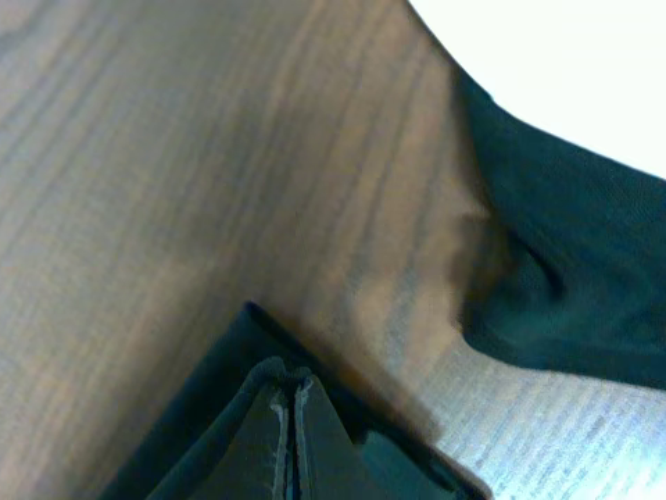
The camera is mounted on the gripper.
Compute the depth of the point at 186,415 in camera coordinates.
Approximately 192 mm.
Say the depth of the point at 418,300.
Its depth is about 174 mm.
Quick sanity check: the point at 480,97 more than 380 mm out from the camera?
No.
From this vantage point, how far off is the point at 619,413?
158 mm.
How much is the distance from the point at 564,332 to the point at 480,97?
That's roughly 84 mm.
